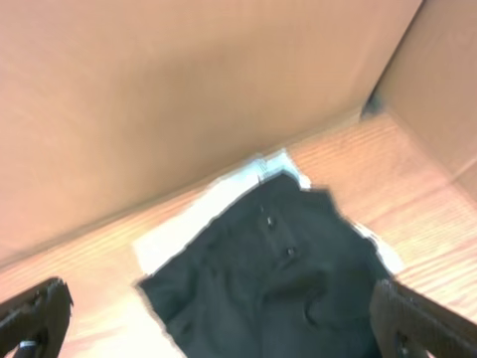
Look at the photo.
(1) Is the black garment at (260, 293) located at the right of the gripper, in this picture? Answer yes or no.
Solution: yes
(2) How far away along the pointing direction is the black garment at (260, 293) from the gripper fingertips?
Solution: approximately 0.187 metres
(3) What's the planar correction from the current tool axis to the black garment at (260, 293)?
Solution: 0.042 metres to the right, then 0.182 metres down
